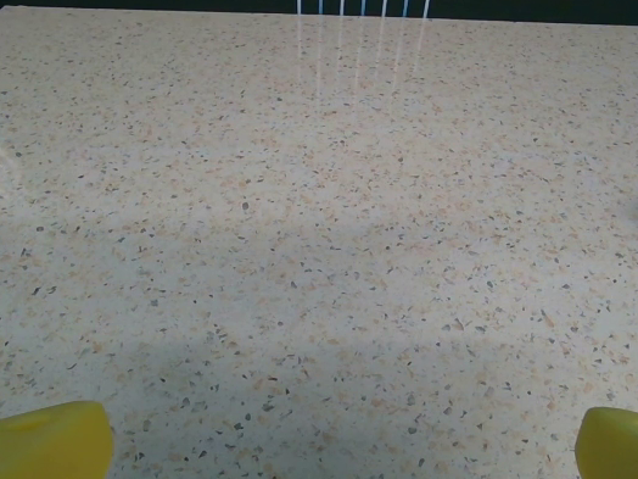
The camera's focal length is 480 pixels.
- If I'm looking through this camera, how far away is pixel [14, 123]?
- 29 centimetres.
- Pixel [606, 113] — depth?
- 32 centimetres.
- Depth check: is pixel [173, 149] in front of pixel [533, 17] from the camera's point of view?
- Yep.
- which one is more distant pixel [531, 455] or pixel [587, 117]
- Pixel [587, 117].
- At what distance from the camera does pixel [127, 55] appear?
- 36 centimetres.
